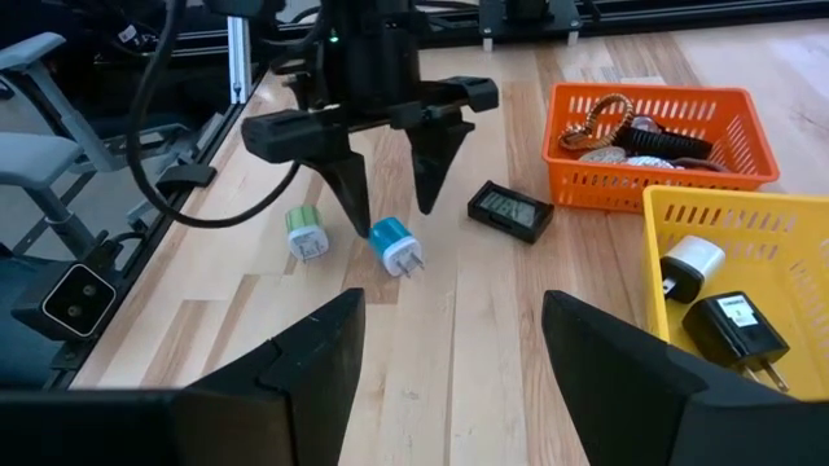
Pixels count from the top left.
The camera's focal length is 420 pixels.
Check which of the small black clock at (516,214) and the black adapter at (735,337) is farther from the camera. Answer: The small black clock is deeper.
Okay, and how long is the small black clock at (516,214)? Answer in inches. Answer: It comes to about 2.5 in.
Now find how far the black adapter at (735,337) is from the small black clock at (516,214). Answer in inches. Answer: Best guess: 6.4 in.
